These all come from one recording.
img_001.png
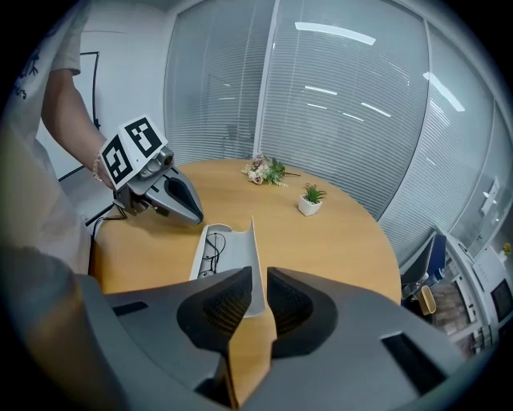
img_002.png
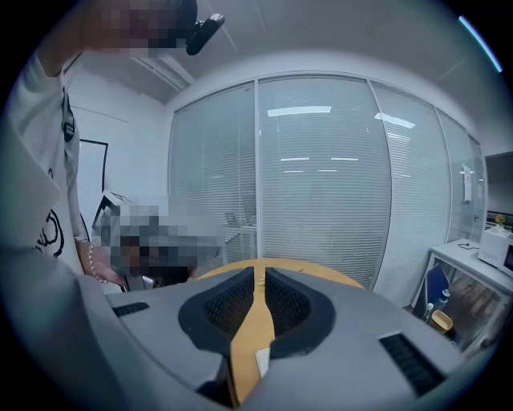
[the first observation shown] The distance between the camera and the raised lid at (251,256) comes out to twenty-one centimetres.
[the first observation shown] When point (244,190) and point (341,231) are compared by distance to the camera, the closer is point (341,231).
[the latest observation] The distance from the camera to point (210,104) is one hundred six centimetres.
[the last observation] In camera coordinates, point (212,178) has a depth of one hundred eleven centimetres.
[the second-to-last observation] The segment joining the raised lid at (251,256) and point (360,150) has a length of ninety-one centimetres.
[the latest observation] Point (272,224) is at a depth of ninety-eight centimetres.
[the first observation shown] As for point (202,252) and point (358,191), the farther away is point (358,191).
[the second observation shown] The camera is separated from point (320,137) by eighty-three centimetres.
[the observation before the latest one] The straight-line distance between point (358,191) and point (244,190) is eighty-three centimetres.
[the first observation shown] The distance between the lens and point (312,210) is thirty-three centimetres.
